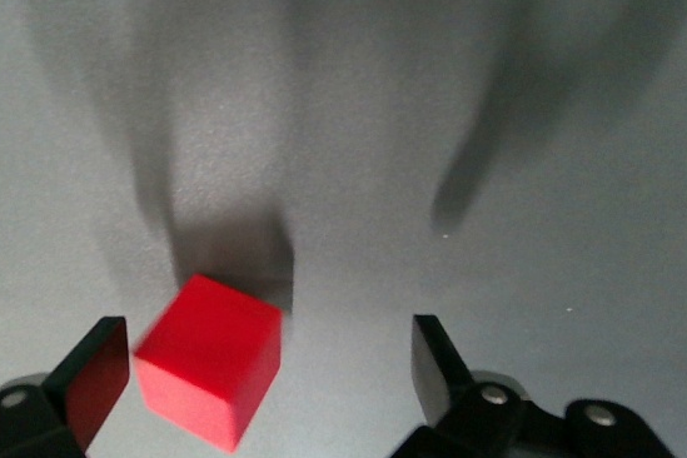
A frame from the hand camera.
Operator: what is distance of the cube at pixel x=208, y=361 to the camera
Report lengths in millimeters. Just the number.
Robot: 139
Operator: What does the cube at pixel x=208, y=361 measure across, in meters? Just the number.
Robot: 0.043
